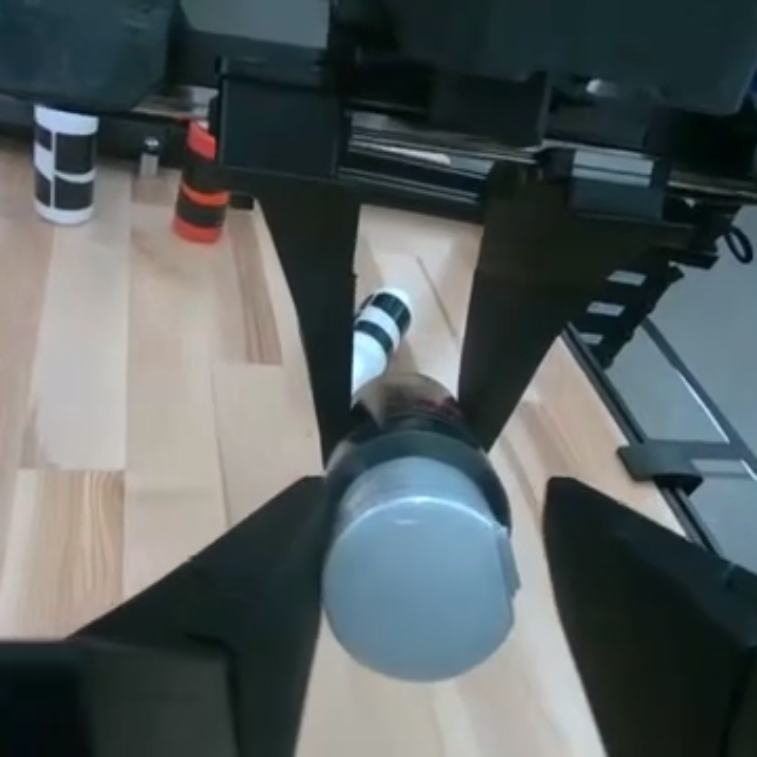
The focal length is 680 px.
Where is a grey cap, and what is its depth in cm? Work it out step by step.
Position in the image: (417, 575)
Edge pixels: (324, 568), (514, 568)
Span in pixels = 514 − 324 = 190 px
True span ≈ 2.6 cm
Depth = focal length × true span ÷ span in pixels = 680 × 2.6 ÷ 190 = 9.3 cm
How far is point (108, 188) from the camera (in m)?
0.472
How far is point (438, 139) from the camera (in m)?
0.144
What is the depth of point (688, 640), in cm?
6.7
